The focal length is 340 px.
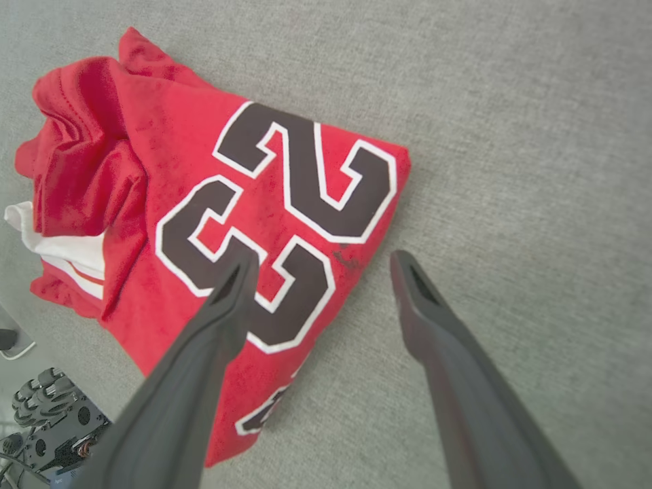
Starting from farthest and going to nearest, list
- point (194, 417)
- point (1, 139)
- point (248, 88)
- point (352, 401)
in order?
point (1, 139) > point (248, 88) > point (352, 401) > point (194, 417)

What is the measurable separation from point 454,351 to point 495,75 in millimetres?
138

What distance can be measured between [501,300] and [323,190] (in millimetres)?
86

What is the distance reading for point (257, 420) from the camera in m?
0.137

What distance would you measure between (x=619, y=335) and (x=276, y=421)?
152mm

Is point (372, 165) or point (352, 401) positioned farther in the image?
point (352, 401)

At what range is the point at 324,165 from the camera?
5.40 inches

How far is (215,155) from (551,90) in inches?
5.96

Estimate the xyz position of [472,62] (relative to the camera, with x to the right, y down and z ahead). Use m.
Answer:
(0.070, -0.087, 0.157)

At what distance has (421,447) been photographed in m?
0.143

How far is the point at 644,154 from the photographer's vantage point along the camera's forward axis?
0.426 ft

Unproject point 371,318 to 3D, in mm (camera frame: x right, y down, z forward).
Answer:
(21, 34, 154)

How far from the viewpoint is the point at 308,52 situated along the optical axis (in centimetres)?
18.6

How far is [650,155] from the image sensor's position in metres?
0.129

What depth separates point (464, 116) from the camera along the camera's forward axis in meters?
0.153

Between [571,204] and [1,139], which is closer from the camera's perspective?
[571,204]

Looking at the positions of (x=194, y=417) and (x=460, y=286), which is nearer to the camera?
(x=194, y=417)

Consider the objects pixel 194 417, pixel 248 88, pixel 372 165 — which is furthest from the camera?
pixel 248 88

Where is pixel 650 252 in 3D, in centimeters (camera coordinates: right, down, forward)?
(12.4, 0.3, 12.4)

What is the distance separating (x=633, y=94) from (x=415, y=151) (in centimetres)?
9.1

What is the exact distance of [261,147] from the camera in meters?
0.146

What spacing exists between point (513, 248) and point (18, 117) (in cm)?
38.7

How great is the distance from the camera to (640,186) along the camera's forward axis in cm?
12.9
